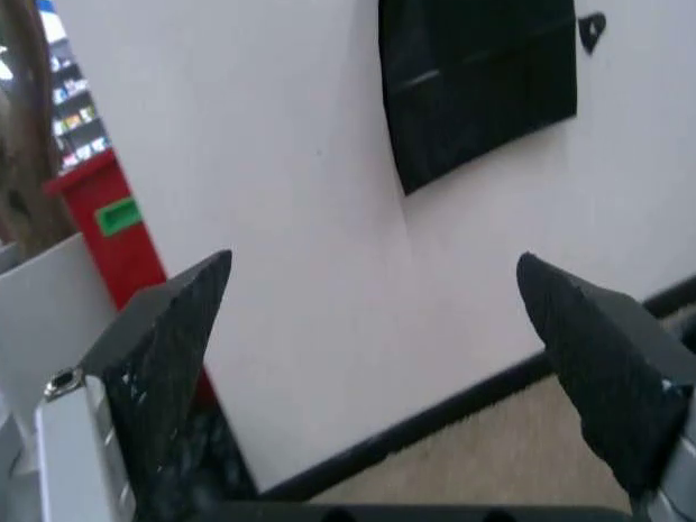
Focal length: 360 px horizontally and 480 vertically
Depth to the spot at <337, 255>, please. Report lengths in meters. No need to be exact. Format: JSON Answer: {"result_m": 0.61}
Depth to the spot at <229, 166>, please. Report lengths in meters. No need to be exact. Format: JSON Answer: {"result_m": 0.54}
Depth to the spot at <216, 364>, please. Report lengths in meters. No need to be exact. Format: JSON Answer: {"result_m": 0.63}
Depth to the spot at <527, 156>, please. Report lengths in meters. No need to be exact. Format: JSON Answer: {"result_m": 0.63}
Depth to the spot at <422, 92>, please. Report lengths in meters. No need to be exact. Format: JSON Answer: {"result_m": 0.53}
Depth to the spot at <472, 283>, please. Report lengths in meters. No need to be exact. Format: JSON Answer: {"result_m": 0.68}
